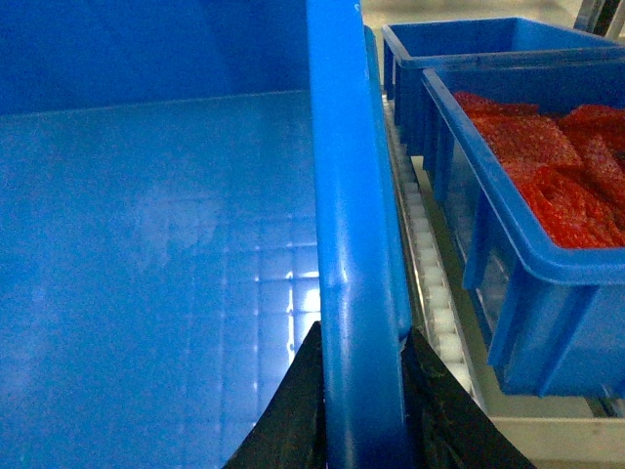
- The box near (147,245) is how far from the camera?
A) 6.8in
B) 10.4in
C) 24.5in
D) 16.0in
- B
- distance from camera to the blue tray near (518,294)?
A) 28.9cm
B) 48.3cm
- A
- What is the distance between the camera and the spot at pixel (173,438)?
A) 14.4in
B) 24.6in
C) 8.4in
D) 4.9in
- C
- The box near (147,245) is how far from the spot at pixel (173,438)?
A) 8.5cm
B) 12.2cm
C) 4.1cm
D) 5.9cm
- B
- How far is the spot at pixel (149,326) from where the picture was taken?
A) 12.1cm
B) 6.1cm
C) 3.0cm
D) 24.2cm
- D
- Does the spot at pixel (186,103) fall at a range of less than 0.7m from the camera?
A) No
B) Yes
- B
